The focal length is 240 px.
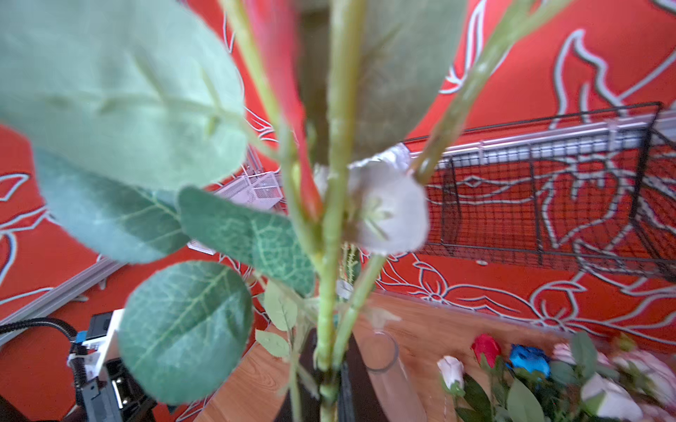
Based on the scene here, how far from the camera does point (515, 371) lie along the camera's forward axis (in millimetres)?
422

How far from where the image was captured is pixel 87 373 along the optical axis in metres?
0.273

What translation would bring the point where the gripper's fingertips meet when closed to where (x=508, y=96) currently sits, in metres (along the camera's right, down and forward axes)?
(0.274, -0.204, 0.266)

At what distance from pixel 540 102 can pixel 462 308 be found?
18.88 inches

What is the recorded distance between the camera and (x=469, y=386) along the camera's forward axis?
46.1cm

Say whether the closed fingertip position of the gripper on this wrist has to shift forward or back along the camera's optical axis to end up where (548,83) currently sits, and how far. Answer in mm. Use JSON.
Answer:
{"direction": "forward", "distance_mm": 237}

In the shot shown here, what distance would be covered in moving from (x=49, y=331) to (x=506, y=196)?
2.970 ft

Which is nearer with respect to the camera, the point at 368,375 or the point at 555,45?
the point at 368,375

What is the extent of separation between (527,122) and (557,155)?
0.199 feet

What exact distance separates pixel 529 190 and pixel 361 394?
1.610 ft

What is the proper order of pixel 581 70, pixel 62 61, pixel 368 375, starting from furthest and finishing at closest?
pixel 581 70 → pixel 368 375 → pixel 62 61

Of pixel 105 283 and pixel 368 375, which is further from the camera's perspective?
pixel 105 283

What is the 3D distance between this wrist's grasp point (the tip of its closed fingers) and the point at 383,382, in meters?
0.349

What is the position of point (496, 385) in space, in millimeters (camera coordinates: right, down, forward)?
(312, 318, 442)

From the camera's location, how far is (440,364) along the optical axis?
479 mm

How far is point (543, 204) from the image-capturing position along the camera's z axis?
41.0cm

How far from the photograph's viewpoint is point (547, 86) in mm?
333

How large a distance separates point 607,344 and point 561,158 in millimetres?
365

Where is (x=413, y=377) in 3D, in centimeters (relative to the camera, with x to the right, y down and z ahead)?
(18.1, 35.2, 51.1)

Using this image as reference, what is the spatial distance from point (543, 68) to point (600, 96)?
77 millimetres

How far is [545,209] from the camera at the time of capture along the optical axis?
412 mm

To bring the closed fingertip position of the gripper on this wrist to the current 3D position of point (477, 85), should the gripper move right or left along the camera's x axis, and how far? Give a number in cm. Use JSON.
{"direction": "right", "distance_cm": 4.3}

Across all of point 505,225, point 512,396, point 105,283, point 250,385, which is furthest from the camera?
point 250,385

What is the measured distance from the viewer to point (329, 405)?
0.071 meters

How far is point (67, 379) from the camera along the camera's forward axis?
1.566 ft

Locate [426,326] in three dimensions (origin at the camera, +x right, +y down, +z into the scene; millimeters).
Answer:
(243, 289, 592)

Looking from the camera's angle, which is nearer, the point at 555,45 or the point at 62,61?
the point at 62,61
